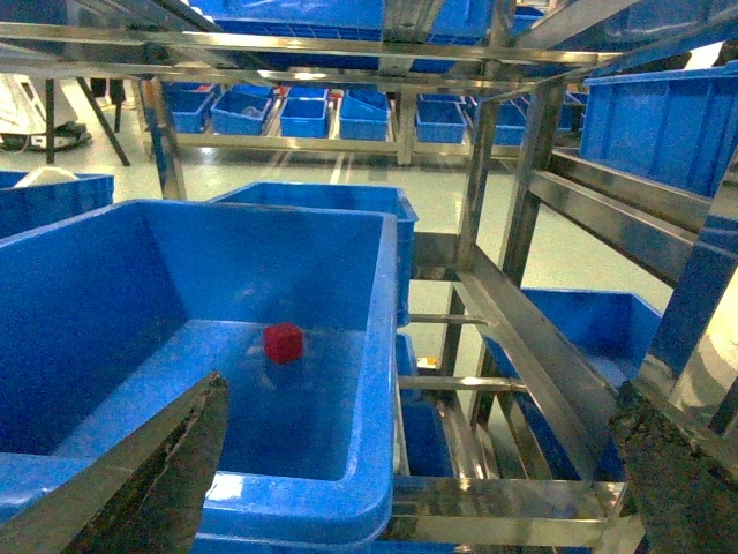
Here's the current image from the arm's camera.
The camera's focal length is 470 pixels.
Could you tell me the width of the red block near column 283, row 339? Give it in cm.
5 cm.
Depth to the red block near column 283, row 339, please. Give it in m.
0.56 m.
